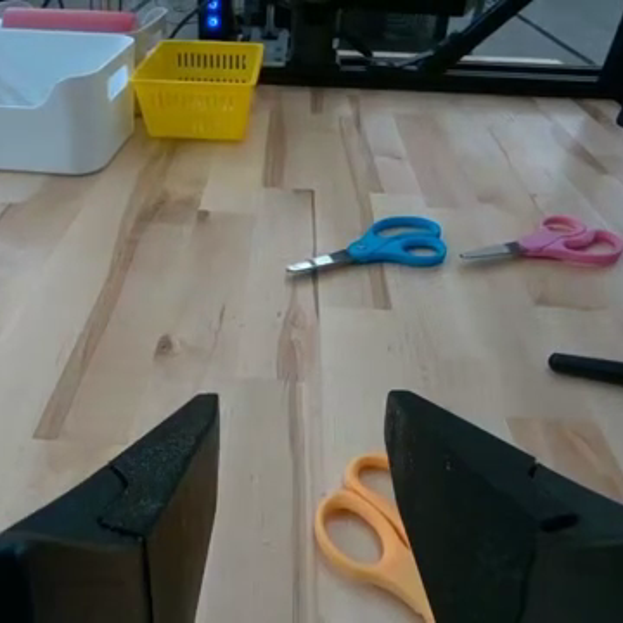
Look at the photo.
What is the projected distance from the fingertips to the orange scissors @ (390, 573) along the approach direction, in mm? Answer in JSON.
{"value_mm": 62}
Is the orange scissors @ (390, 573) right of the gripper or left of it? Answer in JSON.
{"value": "right"}
